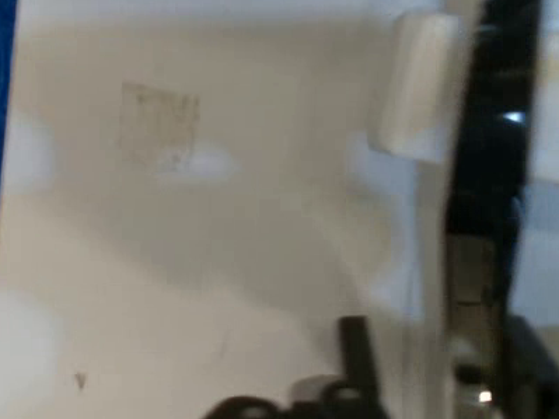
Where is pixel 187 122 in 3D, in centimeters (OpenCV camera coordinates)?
(-2.3, -2.1, 20.8)

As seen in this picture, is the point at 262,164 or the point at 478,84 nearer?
the point at 478,84

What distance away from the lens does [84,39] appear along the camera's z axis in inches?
8.14

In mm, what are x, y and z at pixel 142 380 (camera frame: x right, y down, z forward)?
(-36, 45, 224)

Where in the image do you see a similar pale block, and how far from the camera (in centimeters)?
(412, 84), 18.5 centimeters

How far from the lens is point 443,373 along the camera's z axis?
21.4 centimetres

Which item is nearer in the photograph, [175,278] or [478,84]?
[478,84]

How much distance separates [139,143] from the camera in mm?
211

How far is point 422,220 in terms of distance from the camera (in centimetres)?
20.6

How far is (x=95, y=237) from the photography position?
0.217 meters

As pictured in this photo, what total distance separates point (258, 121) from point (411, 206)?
1.68 inches

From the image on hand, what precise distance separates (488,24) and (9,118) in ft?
0.389

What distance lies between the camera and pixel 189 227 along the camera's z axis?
21.4 centimetres

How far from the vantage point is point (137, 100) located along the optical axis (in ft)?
0.684

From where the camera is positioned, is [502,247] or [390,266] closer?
[502,247]

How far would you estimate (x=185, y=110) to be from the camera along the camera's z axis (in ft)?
0.681

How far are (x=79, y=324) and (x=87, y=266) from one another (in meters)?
0.016

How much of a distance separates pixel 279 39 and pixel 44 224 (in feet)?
0.252
